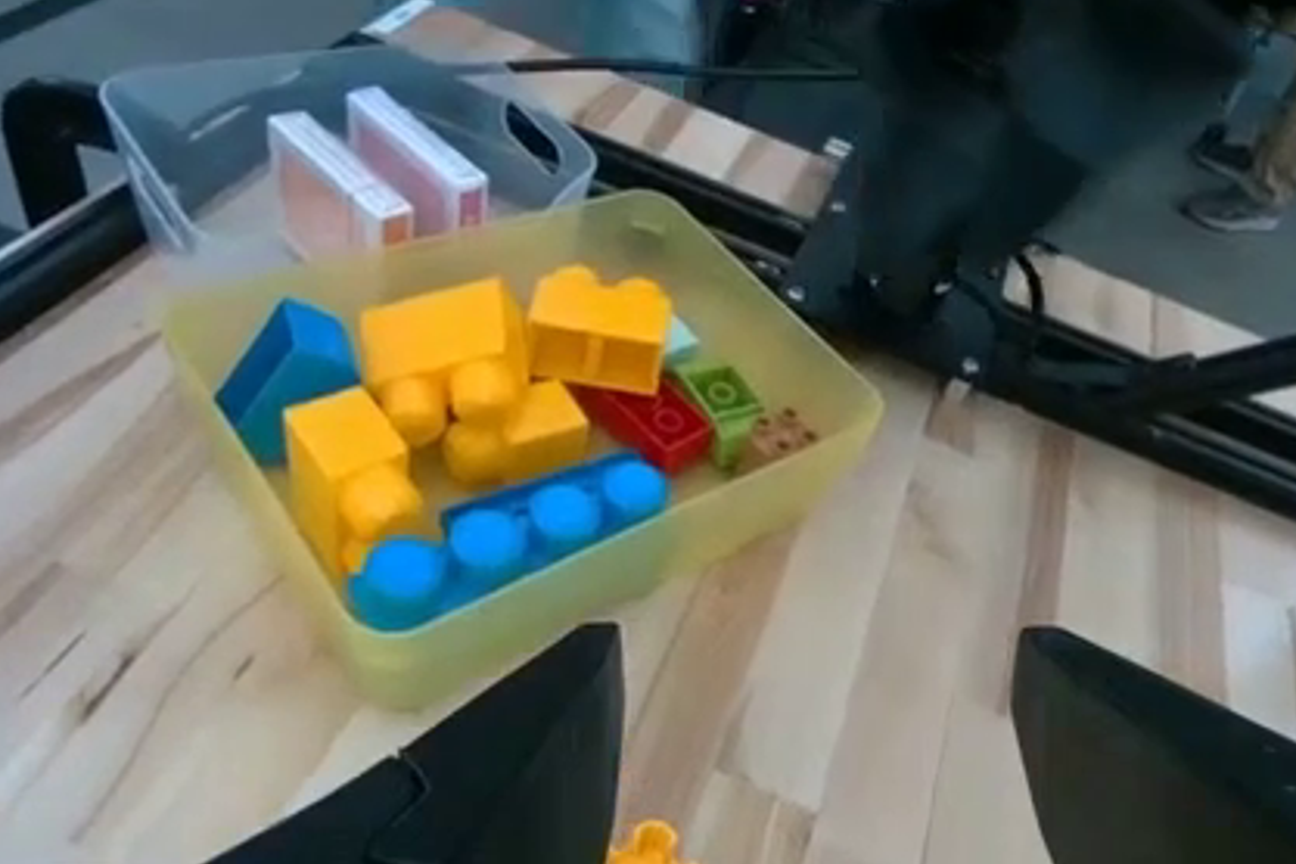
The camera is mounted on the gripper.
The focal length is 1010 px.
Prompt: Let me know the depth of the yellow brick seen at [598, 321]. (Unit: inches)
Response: 18.2

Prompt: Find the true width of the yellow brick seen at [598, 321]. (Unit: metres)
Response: 0.062

